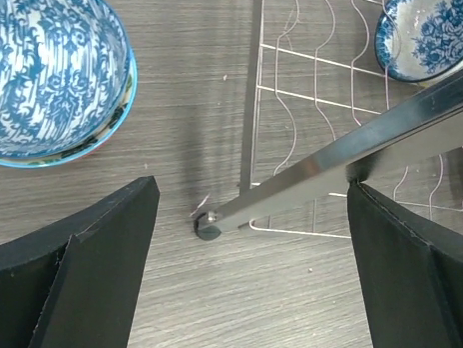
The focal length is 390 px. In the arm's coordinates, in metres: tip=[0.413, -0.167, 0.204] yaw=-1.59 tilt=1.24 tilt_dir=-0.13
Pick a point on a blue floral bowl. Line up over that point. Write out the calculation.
Blue floral bowl: pixel (438, 25)
Spot straight below the gripper: (180, 236)
Gap right in the picture ≈ 0.220 m
Gap up in the picture ≈ 0.199 m
Picture right, in the arm's axes = (cos(yaw), sin(yaw)) = (cos(-1.59), sin(-1.59)) = (-0.019, -1.000)
Picture up, in the arm's axes = (-sin(yaw), cos(yaw)) = (1.000, -0.019)
Move = gap right × picture right + gap up × picture up = 0.220 × (-0.019, -1.000) + 0.199 × (1.000, -0.019) = (0.195, -0.224) m
Goal = tip + move = (0.413, -0.167) + (0.195, -0.224) = (0.608, -0.391) m
Length of the move = √(0.195² + (-0.224)²) = 0.297 m
Already lined up (within 0.02 m)? 0.297 ≥ 0.02, so no
